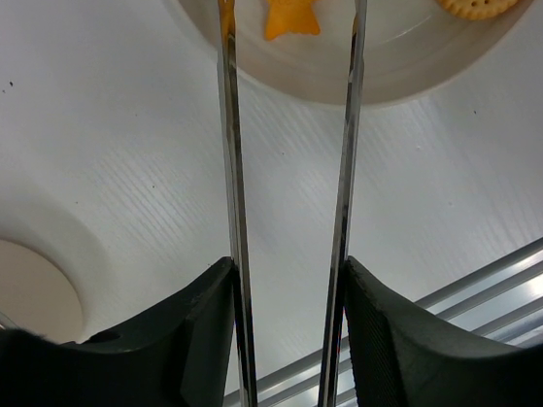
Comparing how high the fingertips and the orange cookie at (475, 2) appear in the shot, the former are lower.
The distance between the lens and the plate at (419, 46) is 20.1 centimeters.
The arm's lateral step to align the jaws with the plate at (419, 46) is 7.0 centimeters right.
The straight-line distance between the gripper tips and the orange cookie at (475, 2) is 15.6 centimeters.
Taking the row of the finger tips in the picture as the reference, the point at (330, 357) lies below it.
